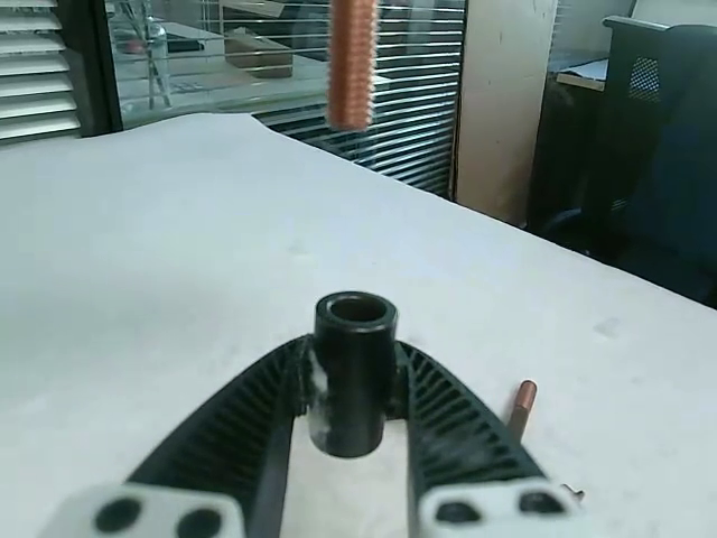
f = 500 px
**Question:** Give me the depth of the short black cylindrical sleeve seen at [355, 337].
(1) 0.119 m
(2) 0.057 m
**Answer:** (1) 0.119 m

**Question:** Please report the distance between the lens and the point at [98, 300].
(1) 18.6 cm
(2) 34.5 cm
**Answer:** (2) 34.5 cm

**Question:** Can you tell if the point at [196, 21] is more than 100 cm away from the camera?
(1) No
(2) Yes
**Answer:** (1) No

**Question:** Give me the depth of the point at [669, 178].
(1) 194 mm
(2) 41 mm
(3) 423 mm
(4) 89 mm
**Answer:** (3) 423 mm

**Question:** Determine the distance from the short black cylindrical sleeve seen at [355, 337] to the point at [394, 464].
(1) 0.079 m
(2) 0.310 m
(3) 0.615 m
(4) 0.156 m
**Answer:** (4) 0.156 m

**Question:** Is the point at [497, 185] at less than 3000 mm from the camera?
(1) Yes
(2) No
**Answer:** (1) Yes

